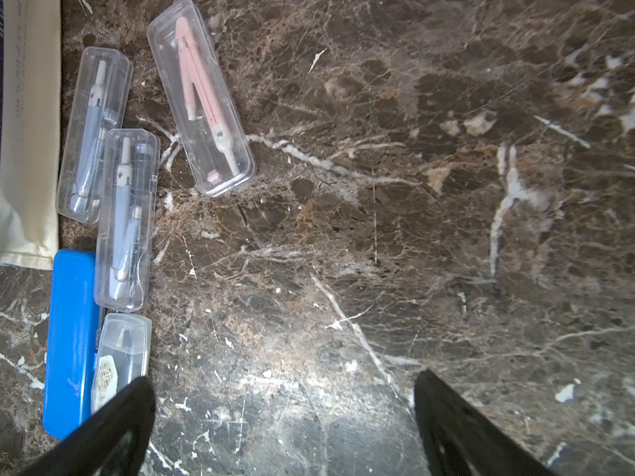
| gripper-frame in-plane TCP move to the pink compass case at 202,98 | left 6.1 centimeters / up 8.5 centimeters |
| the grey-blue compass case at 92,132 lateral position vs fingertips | left 16.8 centimeters |
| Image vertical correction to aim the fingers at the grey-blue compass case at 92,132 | up |
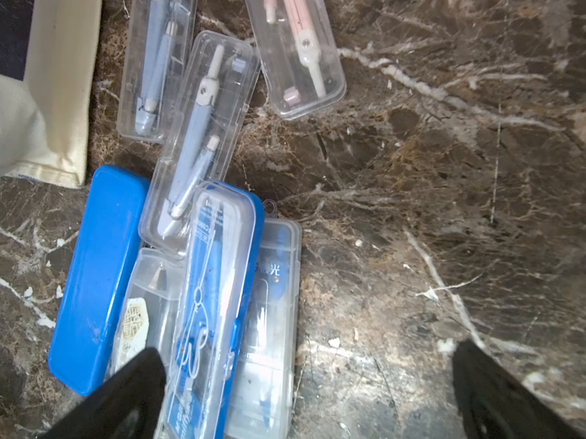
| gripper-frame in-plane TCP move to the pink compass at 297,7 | left 0.7 centimeters / up 10.1 centimeters |
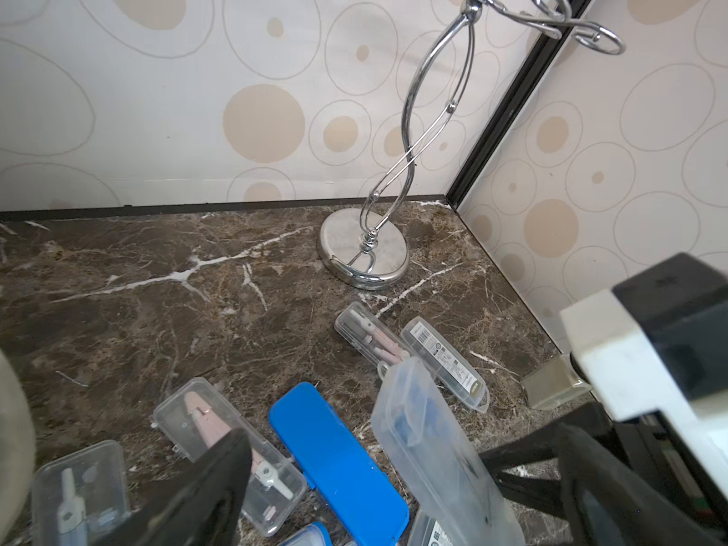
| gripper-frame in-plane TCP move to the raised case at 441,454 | right 1.7 centimeters / down 3.6 centimeters |
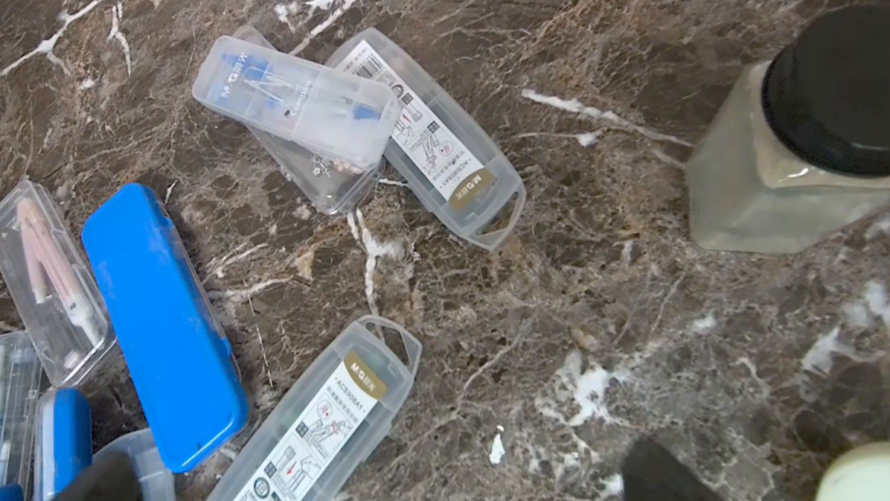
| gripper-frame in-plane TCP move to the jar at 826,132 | right 11.6 centimeters / up 4.2 centimeters |
